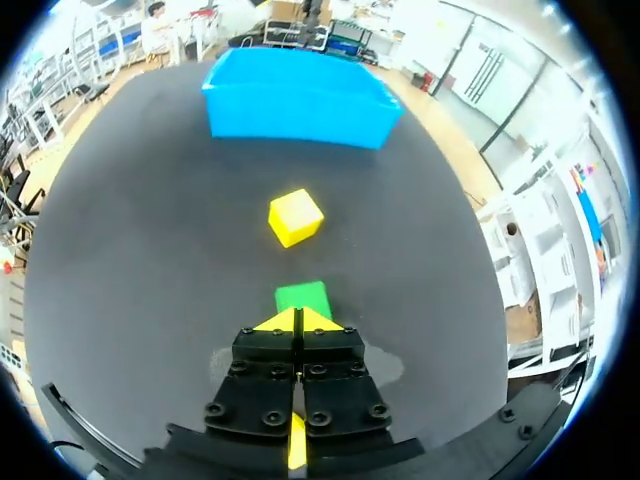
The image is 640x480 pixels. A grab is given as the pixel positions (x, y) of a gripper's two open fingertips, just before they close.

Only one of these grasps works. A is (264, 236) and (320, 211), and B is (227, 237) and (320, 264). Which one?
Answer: A

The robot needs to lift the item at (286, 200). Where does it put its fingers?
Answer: [[250, 210], [338, 231]]

